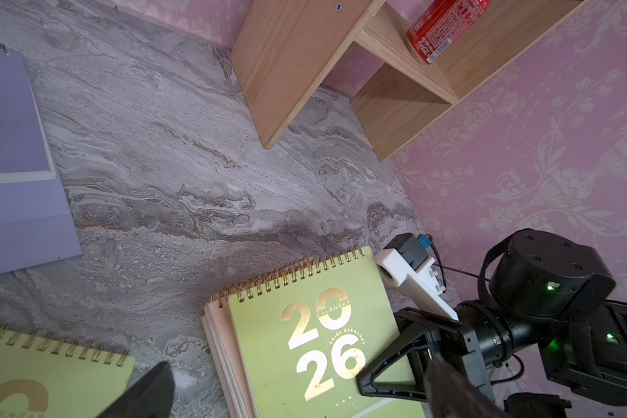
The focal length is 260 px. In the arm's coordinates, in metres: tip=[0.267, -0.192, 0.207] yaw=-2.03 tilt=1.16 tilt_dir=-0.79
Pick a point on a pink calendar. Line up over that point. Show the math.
Pink calendar: pixel (221, 345)
Spot straight below the gripper: (169, 392)
Offset right in the image ≈ 0.027 m
Offset up in the image ≈ 0.035 m
Image right, in the arm's axes = (cos(yaw), sin(yaw)) = (cos(-2.03), sin(-2.03)) = (-0.443, -0.896)
Image up, in the arm's axes = (-sin(yaw), cos(yaw)) = (0.896, -0.443)
Move = offset right * image right + offset up * image up = 0.027 * (-0.443, -0.896) + 0.035 * (0.896, -0.443) = (0.019, -0.040) m
New position = tip + move = (0.267, -0.192) + (0.019, -0.040) = (0.286, -0.232) m
Length of the move = sqrt(0.019^2 + (-0.040)^2) = 0.044 m
Lined up before the move (within 0.02 m)? 0.044 >= 0.02, so no
